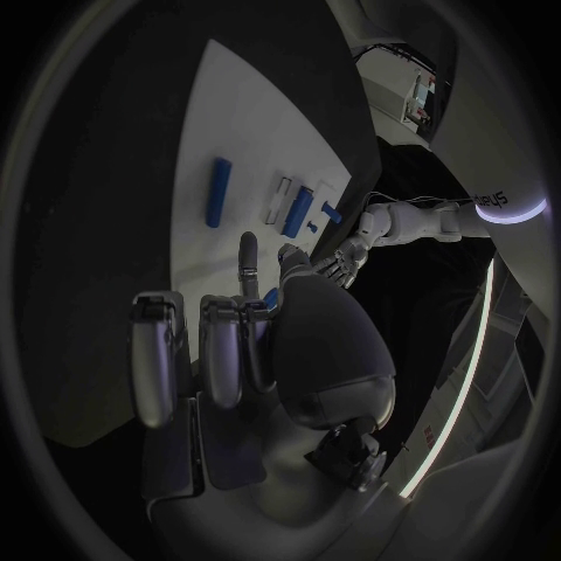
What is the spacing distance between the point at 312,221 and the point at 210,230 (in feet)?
0.75

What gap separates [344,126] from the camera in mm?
208

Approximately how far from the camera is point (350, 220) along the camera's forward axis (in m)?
0.61

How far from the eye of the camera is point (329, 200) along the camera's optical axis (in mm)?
327

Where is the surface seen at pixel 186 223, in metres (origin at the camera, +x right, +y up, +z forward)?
(-0.084, 0.042, 0.129)

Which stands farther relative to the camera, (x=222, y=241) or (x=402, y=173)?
(x=402, y=173)

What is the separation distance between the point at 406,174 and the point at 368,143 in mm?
1114

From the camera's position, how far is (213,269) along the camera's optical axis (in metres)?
0.19

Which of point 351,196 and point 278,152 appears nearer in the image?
point 278,152

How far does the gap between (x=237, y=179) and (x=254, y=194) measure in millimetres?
31

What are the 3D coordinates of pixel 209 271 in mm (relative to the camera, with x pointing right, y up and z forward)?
(-84, 8, 188)

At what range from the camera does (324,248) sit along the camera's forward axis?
53.7 centimetres

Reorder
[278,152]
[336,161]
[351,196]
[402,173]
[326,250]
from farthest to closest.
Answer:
[402,173] → [326,250] → [351,196] → [336,161] → [278,152]

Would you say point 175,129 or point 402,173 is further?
point 402,173

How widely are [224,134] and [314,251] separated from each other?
407 mm

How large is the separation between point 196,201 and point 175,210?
20mm

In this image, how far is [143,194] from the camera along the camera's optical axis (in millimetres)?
87

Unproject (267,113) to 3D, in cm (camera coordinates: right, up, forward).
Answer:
(-0.9, 12.7, 11.8)

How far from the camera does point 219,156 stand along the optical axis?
11.4 centimetres

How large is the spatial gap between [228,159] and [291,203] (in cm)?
10.8

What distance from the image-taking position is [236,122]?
4.14 inches

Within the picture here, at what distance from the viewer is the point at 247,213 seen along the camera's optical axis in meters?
0.18

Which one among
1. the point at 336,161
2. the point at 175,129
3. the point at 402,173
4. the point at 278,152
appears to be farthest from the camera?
the point at 402,173
